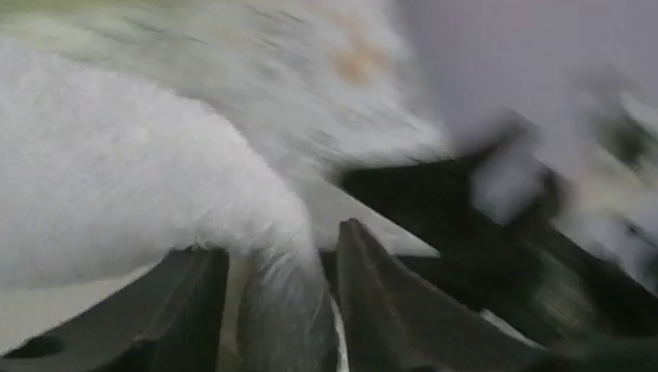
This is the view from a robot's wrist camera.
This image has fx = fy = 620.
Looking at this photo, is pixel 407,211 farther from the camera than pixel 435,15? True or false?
false
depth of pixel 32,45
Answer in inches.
17.0 inches
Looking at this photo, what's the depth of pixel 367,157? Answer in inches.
25.5 inches
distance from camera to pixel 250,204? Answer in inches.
5.3 inches
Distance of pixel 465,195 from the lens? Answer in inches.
14.8 inches
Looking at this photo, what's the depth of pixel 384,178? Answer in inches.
15.4 inches
